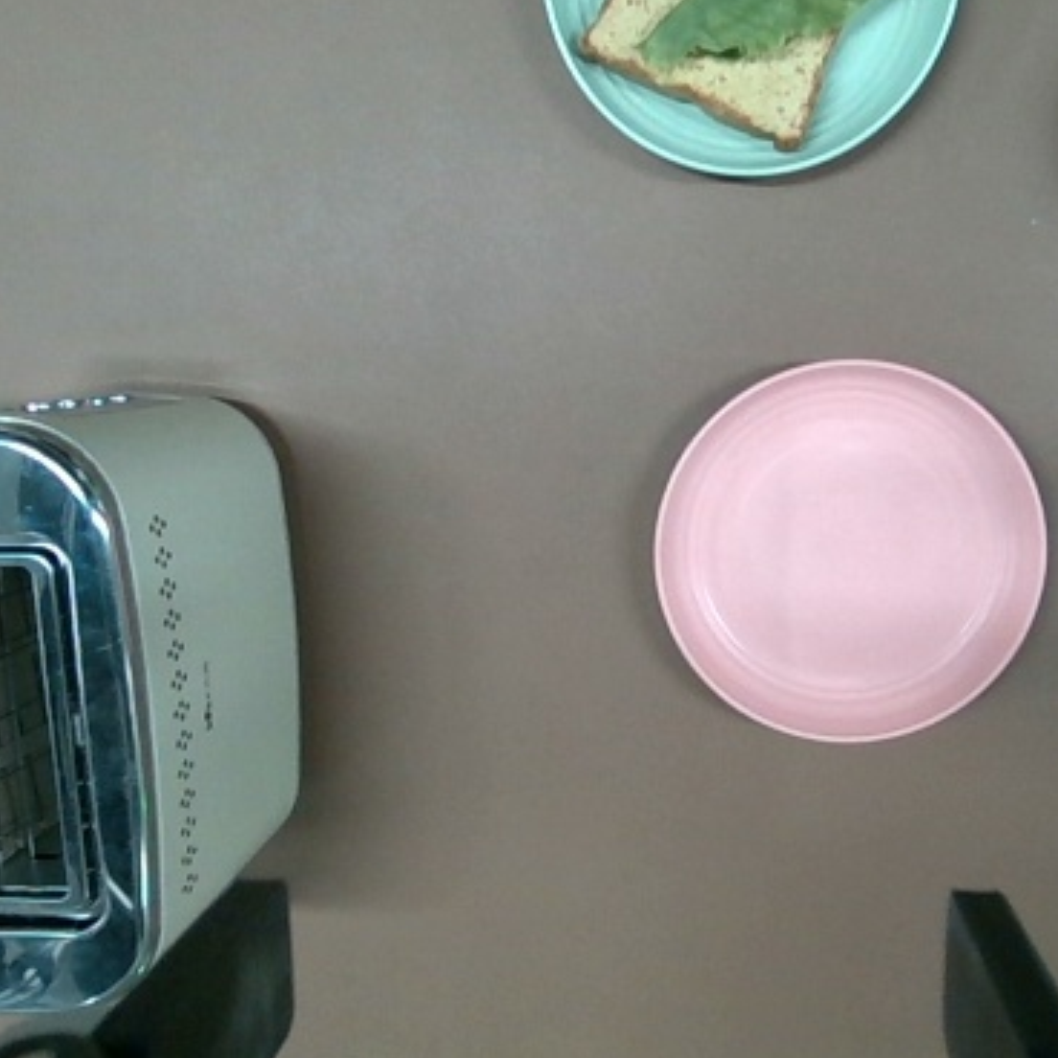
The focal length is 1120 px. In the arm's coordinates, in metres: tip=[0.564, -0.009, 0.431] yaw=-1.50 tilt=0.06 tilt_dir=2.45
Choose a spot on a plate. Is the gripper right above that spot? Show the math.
Plate: at (849, 530)
Spot straight below the gripper: (706, 540)
Error right in the image: about 0.075 m
Error up in the image: about 0.004 m
Image right, in the arm's axes = (cos(yaw), sin(yaw)) = (cos(-1.50), sin(-1.50)) = (0.071, -0.997)
Image up, in the arm's axes = (-sin(yaw), cos(yaw)) = (0.997, 0.071)
Move = error right * image right + error up * image up = 0.075 * (0.071, -0.997) + 0.004 * (0.997, 0.071) = (0.009, -0.074) m
Goal = tip + move = (0.564, -0.009) + (0.009, -0.074) = (0.573, -0.083) m
Length of the move = sqrt(0.009^2 + (-0.074)^2) = 0.075 m
Lined up (within 0.02 m)? 0.075 >= 0.02, so no
